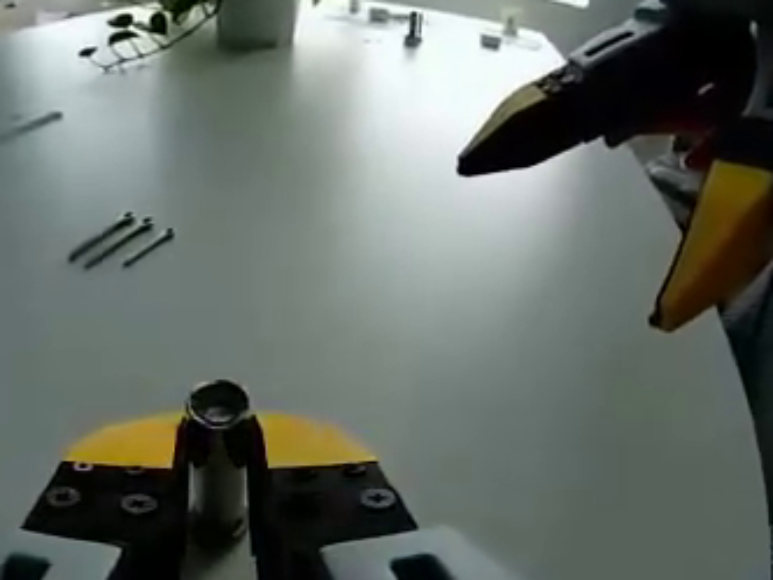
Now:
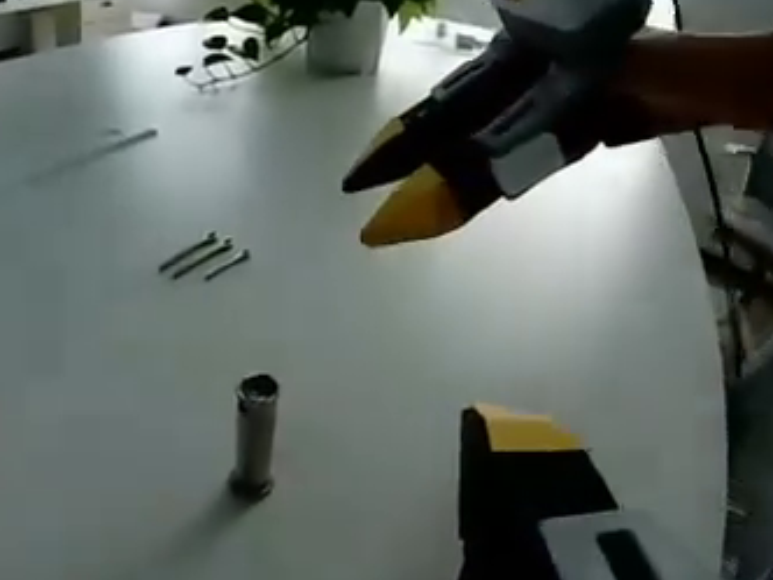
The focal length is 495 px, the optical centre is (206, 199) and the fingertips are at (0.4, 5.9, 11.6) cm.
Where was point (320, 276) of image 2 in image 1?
[251, 253]
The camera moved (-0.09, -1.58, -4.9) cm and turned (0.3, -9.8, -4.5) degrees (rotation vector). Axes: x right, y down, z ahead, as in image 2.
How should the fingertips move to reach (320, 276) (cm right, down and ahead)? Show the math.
Same point in image 1: (251, 253)
Lens distortion: too large to triangulate
Depth: about 30.8 cm
Right of the camera: about 7.3 cm
Down from the camera: about 4.9 cm
From the fingertips = (right, down, depth) - fingertips = (7.3, 4.9, 30.8) - (0.4, 5.9, 11.6) = (6.9, -1.0, 19.2) cm
Is that point where the fingertips would close? no
